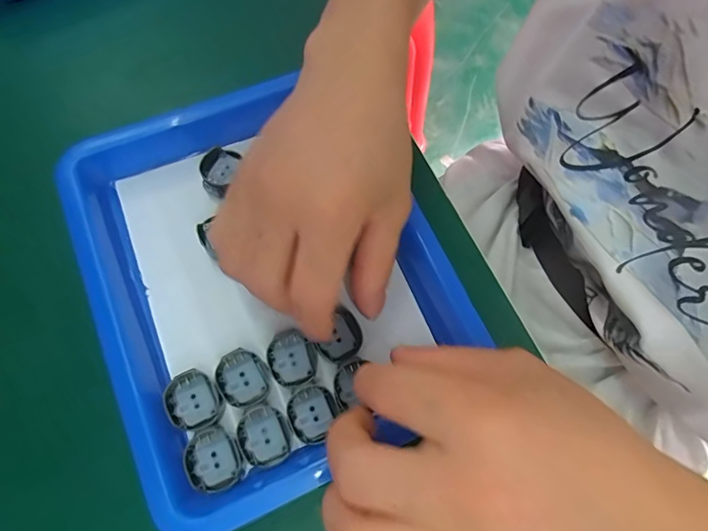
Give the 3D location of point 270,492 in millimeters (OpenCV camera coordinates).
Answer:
(-37, 101, 207)

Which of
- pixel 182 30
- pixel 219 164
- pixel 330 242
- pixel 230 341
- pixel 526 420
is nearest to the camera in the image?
pixel 526 420

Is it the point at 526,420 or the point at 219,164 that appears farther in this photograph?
the point at 219,164

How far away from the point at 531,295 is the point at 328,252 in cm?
21.8

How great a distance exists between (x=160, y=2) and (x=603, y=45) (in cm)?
31.1

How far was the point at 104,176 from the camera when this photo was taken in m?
0.272

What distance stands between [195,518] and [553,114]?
0.972ft

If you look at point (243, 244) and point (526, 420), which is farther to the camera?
point (243, 244)

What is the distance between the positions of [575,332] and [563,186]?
0.368 ft

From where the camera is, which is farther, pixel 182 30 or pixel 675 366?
pixel 182 30

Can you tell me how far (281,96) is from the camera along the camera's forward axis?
0.940 ft

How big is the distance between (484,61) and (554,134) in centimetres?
110.8

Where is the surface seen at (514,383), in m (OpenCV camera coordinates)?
(0.061, 0.045, 0.176)

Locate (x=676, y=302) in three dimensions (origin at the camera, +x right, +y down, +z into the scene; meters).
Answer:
(0.167, 0.019, 0.242)

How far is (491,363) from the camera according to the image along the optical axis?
18.9 cm

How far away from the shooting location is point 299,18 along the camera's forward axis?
16.99 inches

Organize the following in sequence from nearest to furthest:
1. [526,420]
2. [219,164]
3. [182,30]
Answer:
[526,420]
[219,164]
[182,30]

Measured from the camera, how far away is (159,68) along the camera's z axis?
0.388 meters

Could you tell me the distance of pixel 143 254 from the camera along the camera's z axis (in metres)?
0.262

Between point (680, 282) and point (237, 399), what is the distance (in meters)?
0.232

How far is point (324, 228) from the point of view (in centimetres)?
19.2

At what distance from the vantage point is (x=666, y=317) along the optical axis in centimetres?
24.6

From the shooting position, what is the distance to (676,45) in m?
0.212
